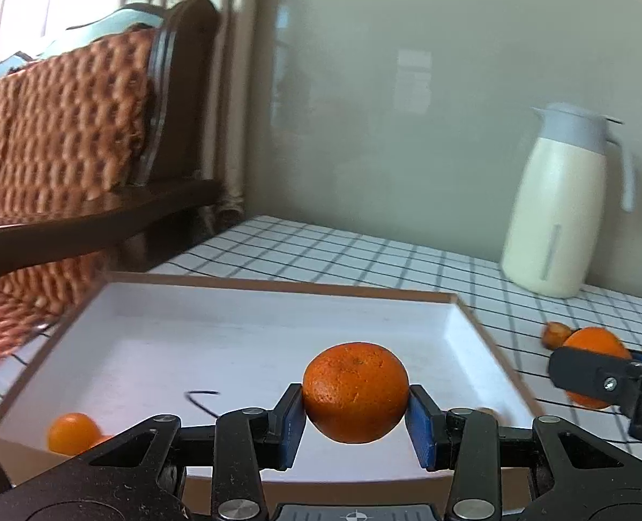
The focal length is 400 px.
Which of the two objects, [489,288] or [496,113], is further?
[496,113]

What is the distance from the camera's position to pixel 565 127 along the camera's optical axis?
1.435ft

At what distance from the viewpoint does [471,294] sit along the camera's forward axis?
47.7 centimetres

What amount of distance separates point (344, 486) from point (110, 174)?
23.29 inches

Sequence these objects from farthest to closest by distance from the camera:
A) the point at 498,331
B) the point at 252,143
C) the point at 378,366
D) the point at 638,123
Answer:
the point at 252,143 > the point at 638,123 > the point at 498,331 > the point at 378,366

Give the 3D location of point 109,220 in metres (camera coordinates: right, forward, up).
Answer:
(-0.263, 0.448, 0.054)

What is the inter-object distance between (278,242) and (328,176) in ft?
0.59

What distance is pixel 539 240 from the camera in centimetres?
47.9

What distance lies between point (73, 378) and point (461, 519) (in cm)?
28.4

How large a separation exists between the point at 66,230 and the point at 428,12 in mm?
616

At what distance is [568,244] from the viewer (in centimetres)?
46.1

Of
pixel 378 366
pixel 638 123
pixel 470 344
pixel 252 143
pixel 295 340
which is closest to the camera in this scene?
pixel 378 366

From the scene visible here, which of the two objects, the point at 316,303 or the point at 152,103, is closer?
the point at 316,303

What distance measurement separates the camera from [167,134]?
1.956 feet

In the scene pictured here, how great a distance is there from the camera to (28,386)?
19.6 centimetres

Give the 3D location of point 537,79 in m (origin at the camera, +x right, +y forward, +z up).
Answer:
(0.337, 0.531, 0.302)

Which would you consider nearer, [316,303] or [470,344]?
[470,344]

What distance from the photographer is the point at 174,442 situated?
8.2 cm

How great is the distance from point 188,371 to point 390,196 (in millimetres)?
483

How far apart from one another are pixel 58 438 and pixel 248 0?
2.347ft

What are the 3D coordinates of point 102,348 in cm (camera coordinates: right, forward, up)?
(-18.3, 29.2, -6.8)

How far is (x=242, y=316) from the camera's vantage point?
1.157ft

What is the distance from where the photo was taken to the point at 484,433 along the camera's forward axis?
82mm
